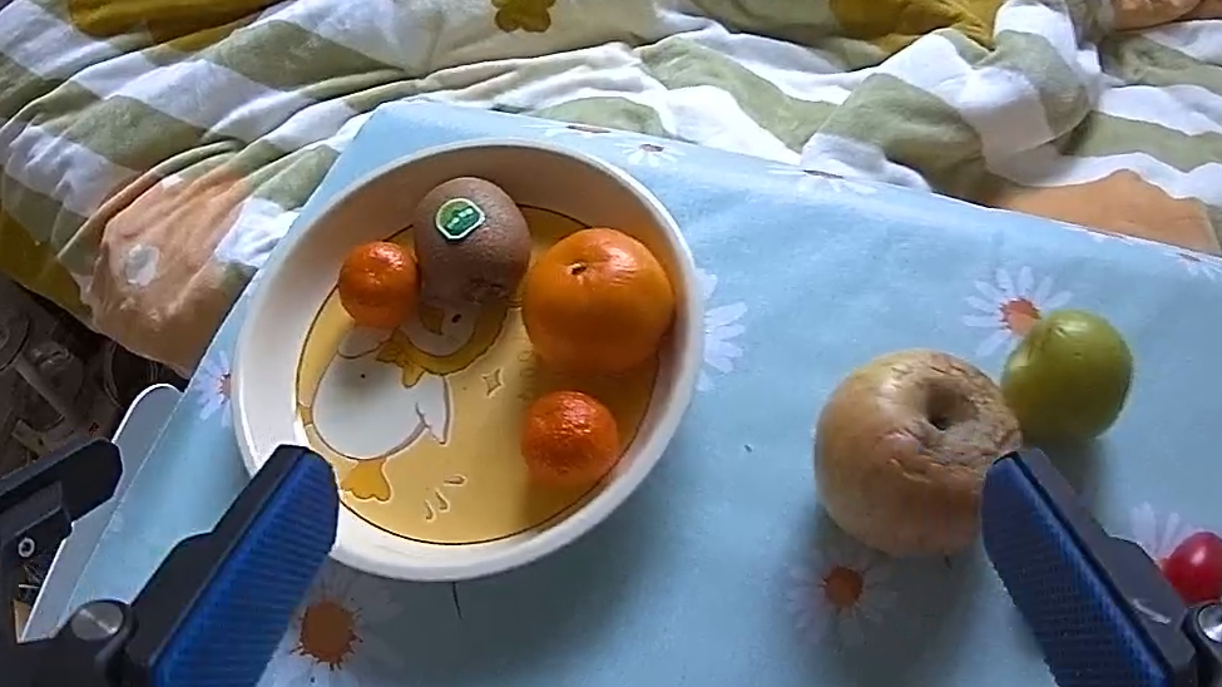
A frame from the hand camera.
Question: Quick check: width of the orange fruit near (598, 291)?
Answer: 5.7 cm or so.

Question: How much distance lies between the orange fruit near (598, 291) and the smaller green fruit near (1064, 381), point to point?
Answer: I'd say 17.4 cm.

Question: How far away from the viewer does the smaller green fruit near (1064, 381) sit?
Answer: The camera is 24.6 cm from the smaller green fruit near (1064, 381).

